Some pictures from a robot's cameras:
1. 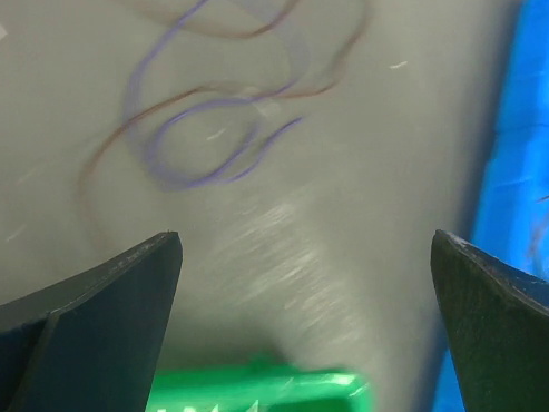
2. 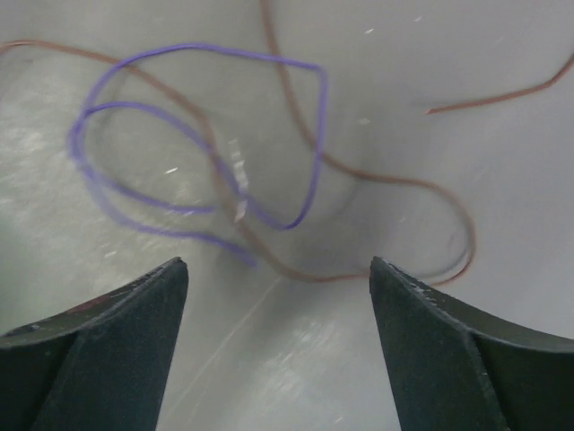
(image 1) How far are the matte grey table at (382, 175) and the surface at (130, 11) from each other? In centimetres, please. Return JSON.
{"value_cm": 19.1}
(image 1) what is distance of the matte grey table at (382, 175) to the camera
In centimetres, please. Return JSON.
{"value_cm": 30.6}
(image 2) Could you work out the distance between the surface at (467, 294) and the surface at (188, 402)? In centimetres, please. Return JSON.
{"value_cm": 15.4}
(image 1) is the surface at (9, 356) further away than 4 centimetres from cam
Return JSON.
{"value": true}
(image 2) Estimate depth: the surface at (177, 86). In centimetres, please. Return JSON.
{"value_cm": 15.7}
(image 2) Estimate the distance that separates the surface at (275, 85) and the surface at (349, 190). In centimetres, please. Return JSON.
{"value_cm": 5.9}
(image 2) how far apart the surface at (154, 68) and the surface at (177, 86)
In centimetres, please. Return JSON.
{"value_cm": 1.2}
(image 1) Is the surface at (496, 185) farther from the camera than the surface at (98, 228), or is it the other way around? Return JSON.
{"value": "surface at (496, 185)"}
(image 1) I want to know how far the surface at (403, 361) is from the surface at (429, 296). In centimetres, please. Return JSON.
{"value_cm": 5.0}
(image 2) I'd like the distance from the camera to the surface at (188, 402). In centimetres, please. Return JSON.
{"value_cm": 18.0}
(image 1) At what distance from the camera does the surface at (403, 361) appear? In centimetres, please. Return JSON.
{"value_cm": 31.2}
